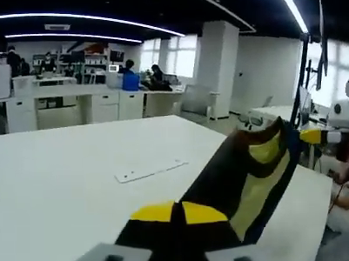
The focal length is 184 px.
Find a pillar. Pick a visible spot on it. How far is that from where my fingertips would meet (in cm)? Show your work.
Where the fingertips would meet: pixel (172, 196), depth ≈ 12.4 cm
Pillar: pixel (216, 69), depth ≈ 443.1 cm
Forward = object depth - fingertip depth = 443.1 - 12.4 = 430.7 cm
Right of the fingertips ≈ 102.3 cm
Down from the fingertips ≈ -147.5 cm
Straight-line distance = √(forward² + right² + down²) = √(430.7² + 102.3² + (-147.5)²) = 466.6 cm
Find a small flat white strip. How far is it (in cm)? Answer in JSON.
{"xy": [151, 171], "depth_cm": 63.3}
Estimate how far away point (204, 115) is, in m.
3.130
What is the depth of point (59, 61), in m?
4.955
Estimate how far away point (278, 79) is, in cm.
433.7
